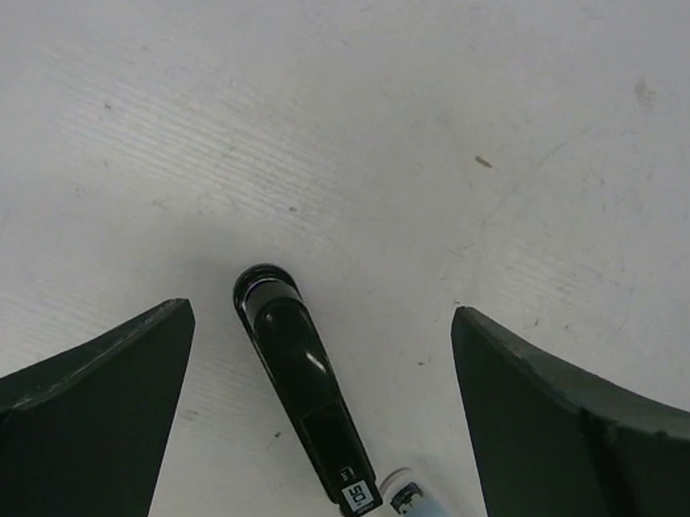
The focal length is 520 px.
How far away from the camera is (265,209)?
11.61 inches

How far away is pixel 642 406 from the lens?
0.262 ft

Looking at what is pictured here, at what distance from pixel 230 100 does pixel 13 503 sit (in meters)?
0.25

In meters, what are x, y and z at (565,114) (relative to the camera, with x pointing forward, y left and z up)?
(0.339, -0.143, 0.093)

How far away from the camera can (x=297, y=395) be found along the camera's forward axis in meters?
0.26

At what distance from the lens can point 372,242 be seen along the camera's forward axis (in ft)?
1.03

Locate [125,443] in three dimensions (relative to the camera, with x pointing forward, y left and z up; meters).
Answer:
(0.105, 0.044, -0.037)

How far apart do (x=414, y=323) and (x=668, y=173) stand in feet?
0.69

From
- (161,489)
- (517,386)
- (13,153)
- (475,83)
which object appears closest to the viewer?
(517,386)

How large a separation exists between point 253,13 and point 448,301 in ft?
0.67

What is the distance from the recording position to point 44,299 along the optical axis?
0.884 feet

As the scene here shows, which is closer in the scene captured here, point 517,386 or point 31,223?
point 517,386

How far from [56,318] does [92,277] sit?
2.8cm

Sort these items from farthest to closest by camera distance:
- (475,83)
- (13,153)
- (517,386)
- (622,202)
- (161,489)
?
(622,202), (475,83), (161,489), (13,153), (517,386)

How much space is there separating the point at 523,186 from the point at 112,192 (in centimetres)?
24.5

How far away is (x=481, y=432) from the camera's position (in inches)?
4.73

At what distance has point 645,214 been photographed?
0.36 metres

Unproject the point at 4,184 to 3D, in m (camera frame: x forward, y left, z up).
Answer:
(0.259, 0.172, 0.038)

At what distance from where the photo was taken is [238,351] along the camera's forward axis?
0.30 meters

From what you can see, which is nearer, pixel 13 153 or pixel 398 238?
pixel 13 153

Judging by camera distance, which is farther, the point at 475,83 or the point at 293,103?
the point at 475,83

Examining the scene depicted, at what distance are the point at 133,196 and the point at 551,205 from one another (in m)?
0.26

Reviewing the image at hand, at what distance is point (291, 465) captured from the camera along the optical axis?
314mm
